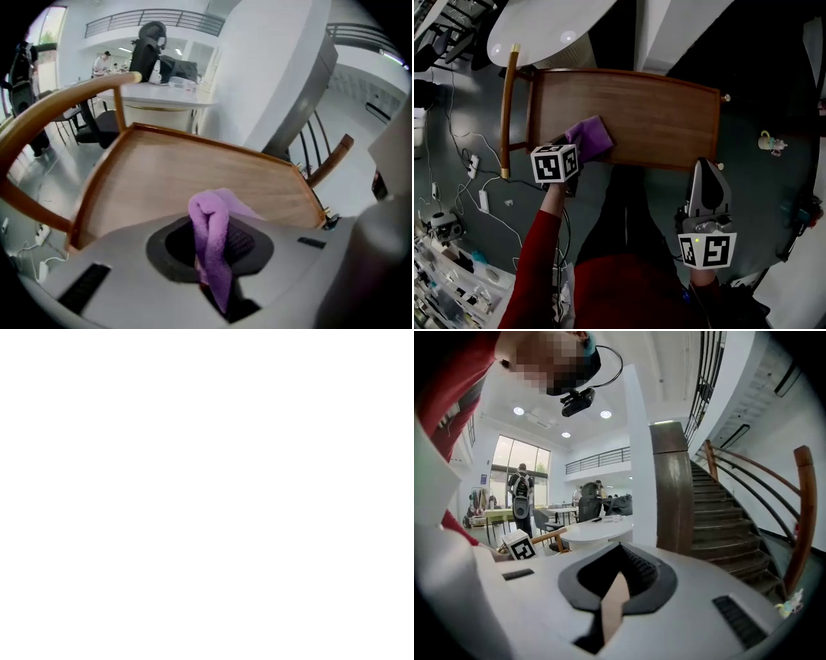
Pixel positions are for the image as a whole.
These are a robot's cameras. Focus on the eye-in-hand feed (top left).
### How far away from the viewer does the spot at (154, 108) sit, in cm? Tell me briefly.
Relative to the camera, the spot at (154, 108) sits at a depth of 23 cm.

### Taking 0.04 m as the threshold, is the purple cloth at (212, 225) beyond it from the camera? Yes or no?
Yes.

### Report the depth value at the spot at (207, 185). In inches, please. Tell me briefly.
The depth of the spot at (207, 185) is 7 in.

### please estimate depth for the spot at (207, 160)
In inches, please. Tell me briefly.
The estimated depth of the spot at (207, 160) from the camera is 8 in.

